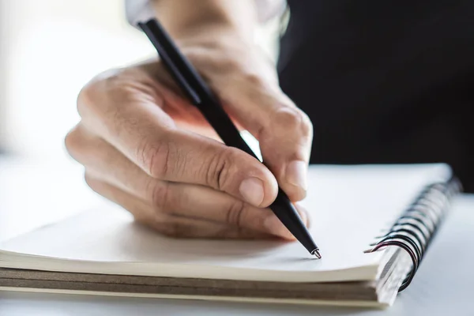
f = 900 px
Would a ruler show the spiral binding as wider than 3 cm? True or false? false
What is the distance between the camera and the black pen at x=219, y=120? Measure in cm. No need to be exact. 38
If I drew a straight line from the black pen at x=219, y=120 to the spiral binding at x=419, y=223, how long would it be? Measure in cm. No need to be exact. 9
